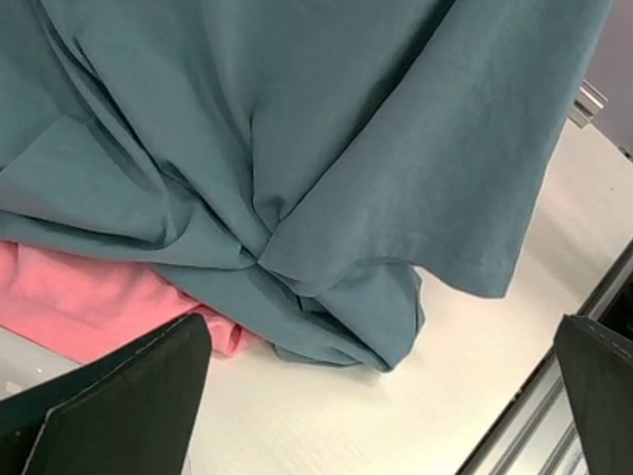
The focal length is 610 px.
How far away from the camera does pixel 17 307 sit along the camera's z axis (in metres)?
0.379

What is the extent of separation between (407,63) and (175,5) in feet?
0.466

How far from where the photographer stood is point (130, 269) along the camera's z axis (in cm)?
40.6

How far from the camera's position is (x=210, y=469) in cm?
36.8

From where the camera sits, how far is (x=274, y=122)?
14.67 inches

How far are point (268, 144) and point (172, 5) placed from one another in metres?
0.096

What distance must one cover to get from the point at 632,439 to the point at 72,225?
350 millimetres

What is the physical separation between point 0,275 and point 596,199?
0.589 meters

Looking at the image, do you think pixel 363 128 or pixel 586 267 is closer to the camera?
pixel 363 128

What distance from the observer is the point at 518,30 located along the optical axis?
0.281m

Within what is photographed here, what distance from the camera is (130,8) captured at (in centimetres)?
37.5

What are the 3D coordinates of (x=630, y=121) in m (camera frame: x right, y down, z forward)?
(0.429, -0.160, 0.789)

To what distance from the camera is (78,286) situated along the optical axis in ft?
1.289

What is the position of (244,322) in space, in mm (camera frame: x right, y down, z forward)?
(-46, 55, 403)

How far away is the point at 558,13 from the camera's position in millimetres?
271

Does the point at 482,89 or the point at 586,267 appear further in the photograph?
the point at 586,267

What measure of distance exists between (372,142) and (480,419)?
0.243 meters

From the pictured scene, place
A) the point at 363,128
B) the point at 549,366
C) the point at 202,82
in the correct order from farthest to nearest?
the point at 549,366 → the point at 202,82 → the point at 363,128

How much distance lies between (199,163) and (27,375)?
167 mm

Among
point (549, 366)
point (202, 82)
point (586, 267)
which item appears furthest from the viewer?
point (586, 267)

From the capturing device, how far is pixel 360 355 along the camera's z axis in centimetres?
41.5

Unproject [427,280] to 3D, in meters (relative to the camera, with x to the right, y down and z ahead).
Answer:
(0.095, 0.037, 0.513)

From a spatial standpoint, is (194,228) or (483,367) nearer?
(194,228)
